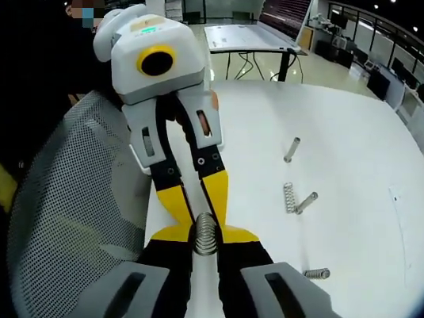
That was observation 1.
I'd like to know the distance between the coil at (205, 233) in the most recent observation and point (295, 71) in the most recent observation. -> around 3118 millimetres
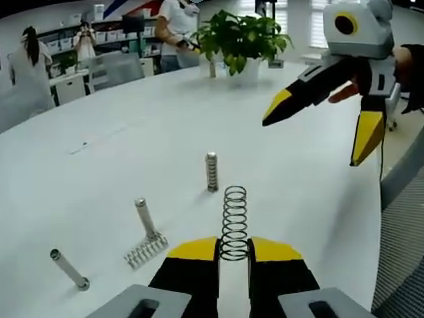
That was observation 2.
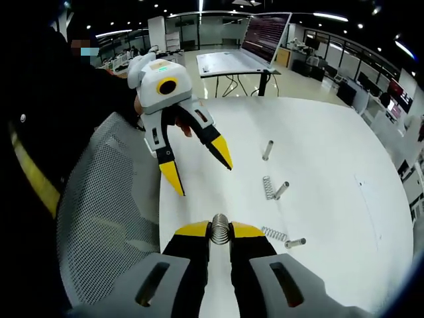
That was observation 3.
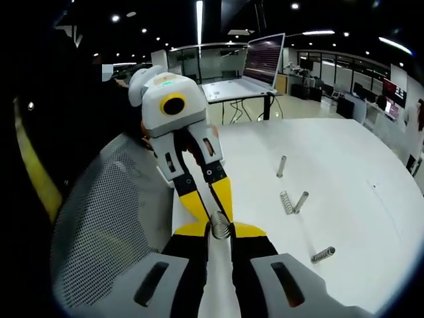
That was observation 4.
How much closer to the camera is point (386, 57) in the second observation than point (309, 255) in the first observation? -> 54 millimetres
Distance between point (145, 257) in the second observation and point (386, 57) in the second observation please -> around 337 millimetres
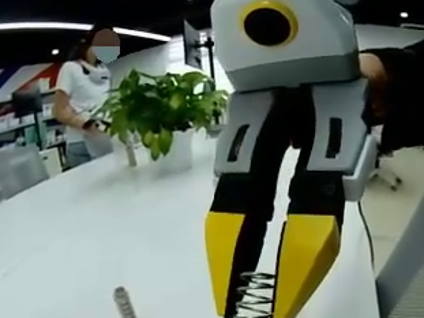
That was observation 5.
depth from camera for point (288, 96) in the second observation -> around 218 millimetres
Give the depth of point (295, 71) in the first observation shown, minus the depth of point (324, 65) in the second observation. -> 2168 millimetres
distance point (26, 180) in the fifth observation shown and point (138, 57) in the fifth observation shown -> around 4875 millimetres
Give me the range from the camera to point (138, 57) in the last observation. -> around 6322 millimetres
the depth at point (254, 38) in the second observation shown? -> around 685 millimetres
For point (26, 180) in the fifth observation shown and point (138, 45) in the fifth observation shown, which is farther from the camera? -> point (138, 45) in the fifth observation shown
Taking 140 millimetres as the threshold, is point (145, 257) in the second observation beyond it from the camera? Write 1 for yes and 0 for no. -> 1
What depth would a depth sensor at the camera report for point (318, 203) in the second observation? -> around 259 millimetres
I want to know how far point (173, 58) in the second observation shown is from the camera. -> around 1465 millimetres
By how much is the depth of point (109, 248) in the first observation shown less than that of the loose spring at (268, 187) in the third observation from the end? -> 103 millimetres
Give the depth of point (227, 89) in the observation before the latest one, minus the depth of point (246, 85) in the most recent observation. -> 351 millimetres
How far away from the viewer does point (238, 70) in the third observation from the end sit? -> around 389 millimetres
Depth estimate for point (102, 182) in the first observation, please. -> around 208 millimetres
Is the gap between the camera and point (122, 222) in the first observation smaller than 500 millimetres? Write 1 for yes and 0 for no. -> 1
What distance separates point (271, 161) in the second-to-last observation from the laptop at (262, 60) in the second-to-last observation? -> around 449 millimetres
